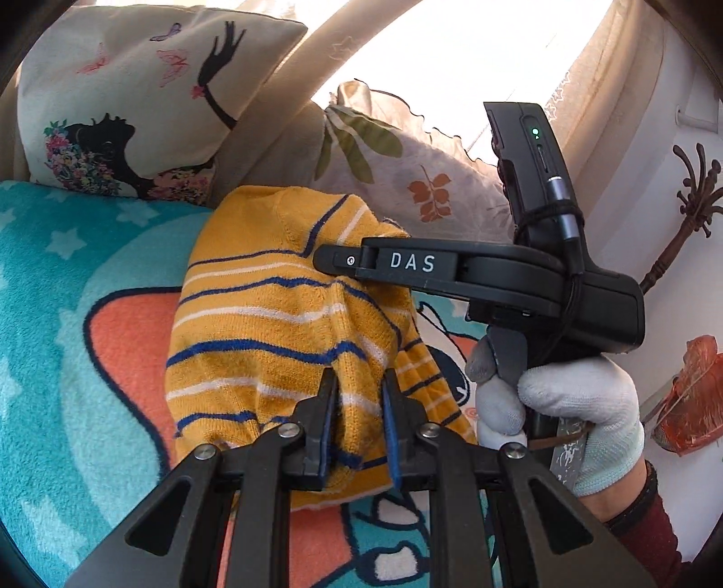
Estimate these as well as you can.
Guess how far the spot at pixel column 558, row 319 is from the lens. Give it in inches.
3.1 inches

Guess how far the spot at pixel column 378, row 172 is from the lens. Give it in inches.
13.0 inches

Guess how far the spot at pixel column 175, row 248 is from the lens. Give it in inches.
9.8 inches

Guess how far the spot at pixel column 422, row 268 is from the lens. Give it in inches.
3.7 inches

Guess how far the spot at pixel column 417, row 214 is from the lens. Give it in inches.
15.2 inches

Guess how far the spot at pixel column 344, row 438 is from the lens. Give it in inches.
3.7 inches

